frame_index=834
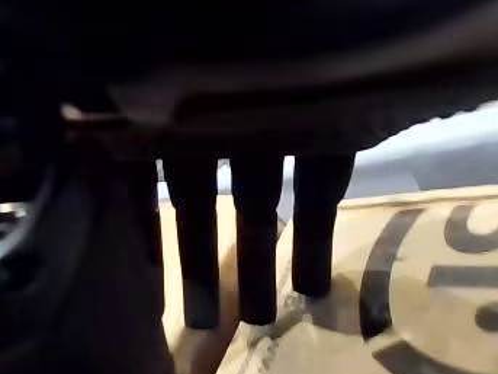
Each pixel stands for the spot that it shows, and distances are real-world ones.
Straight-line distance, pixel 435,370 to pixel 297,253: 5 cm.
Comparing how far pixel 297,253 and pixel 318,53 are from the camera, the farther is pixel 297,253.
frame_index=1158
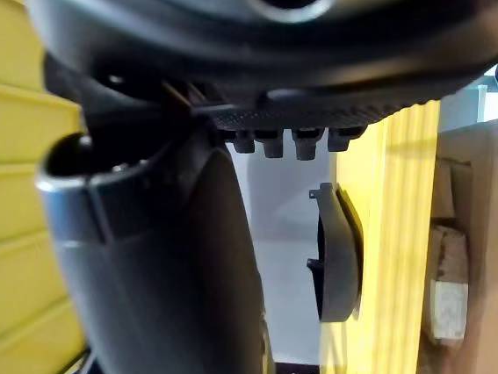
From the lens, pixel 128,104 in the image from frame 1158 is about 6 cm away.
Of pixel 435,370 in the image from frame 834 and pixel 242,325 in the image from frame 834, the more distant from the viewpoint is pixel 242,325 in the image from frame 834.
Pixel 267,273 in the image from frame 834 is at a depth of 14 cm.
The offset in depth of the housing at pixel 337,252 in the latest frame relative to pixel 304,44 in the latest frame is 22 cm.
